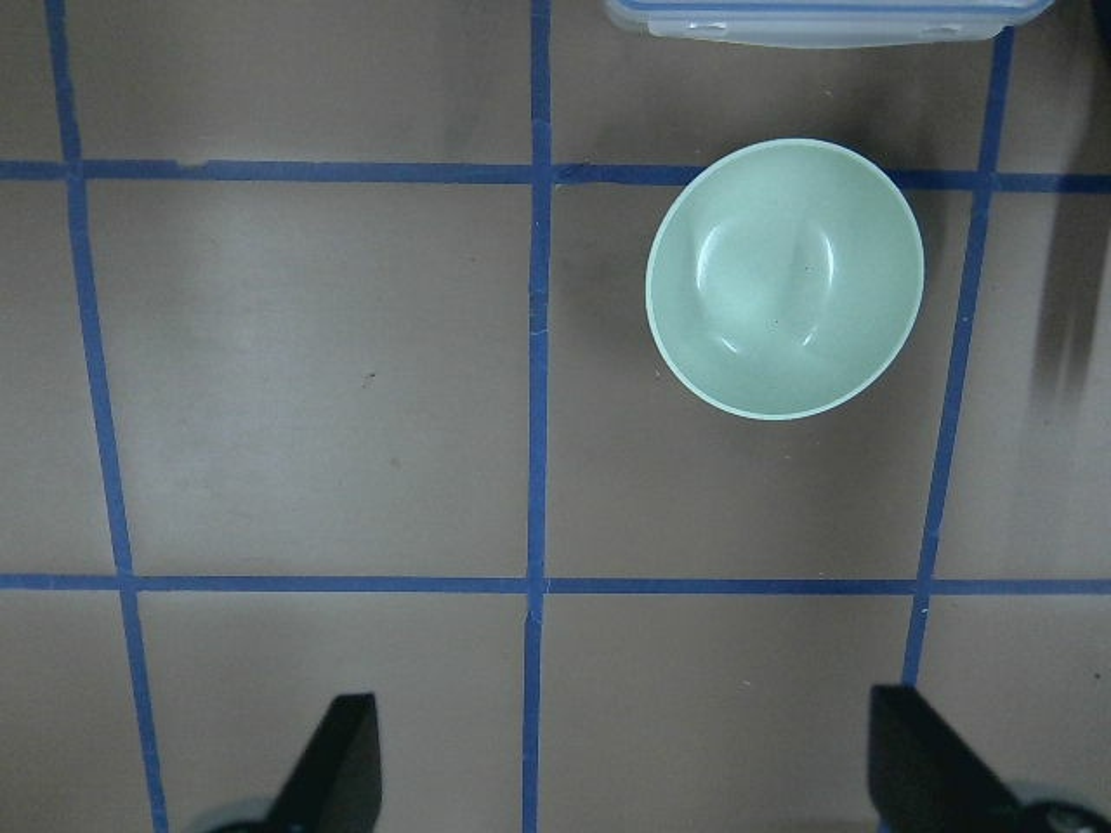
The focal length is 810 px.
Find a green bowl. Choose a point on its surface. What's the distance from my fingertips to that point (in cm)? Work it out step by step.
Where the fingertips would meet: at (618, 707), depth ≈ 16.0 cm
Green bowl: at (785, 287), depth ≈ 44.3 cm
Ahead = object depth - fingertip depth = 44.3 - 16.0 = 28.3 cm
Right of the fingertips ≈ 11.2 cm
Down from the fingertips ≈ -12.9 cm
Distance = sqrt(ahead^2 + right^2 + down^2) = sqrt(28.3^2 + 11.2^2 + (-12.9)^2) = 33.1 cm
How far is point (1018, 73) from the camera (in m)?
0.421
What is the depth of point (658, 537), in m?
0.487
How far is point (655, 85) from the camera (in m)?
0.419
